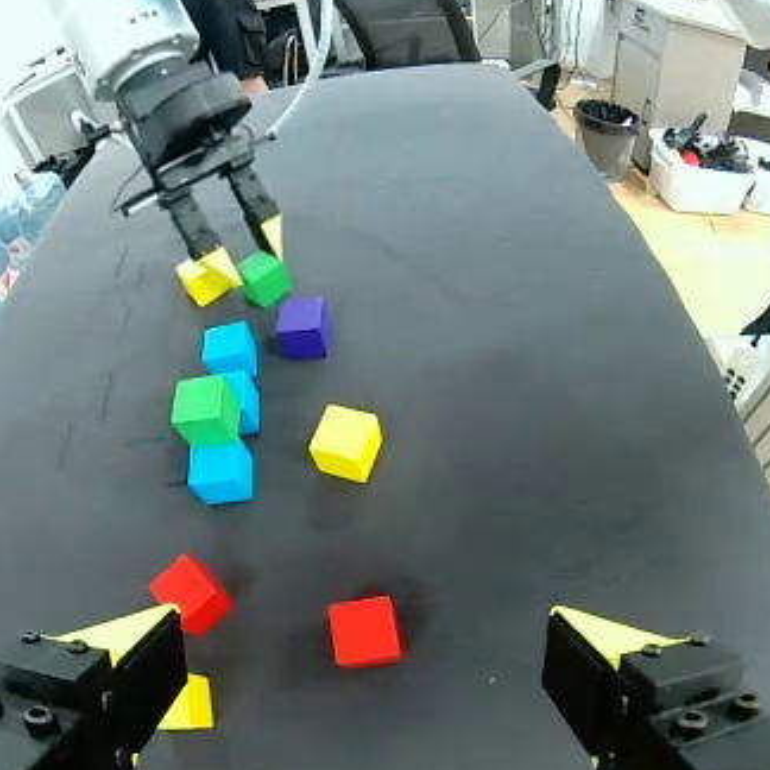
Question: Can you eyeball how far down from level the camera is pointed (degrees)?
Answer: 54

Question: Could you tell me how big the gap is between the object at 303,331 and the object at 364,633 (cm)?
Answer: 17

